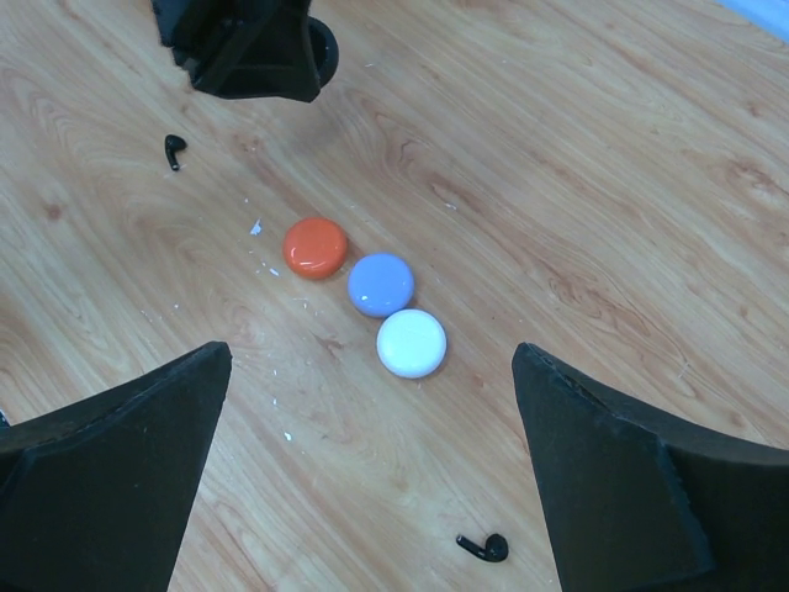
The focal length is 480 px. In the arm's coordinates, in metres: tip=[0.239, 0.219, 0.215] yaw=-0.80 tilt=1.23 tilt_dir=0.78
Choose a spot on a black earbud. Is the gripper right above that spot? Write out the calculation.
Black earbud: pixel (497, 549)
Going straight down, the gripper lands at: (381, 424)
Error right in the image ~ 0.075 m
Error up in the image ~ -0.078 m
Image right, in the arm's axes = (cos(yaw), sin(yaw)) = (cos(-0.80), sin(-0.80)) = (0.697, -0.717)
Image up, in the arm's axes = (-sin(yaw), cos(yaw)) = (0.717, 0.697)
Move = error right * image right + error up * image up = 0.075 * (0.697, -0.717) + (-0.078) * (0.717, 0.697) = (-0.004, -0.108) m
New position = tip + move = (0.239, 0.219) + (-0.004, -0.108) = (0.235, 0.111) m
Length of the move = sqrt((-0.004)**2 + (-0.108)**2) = 0.108 m
Lined up (within 0.02 m)? 0.108 >= 0.02, so no
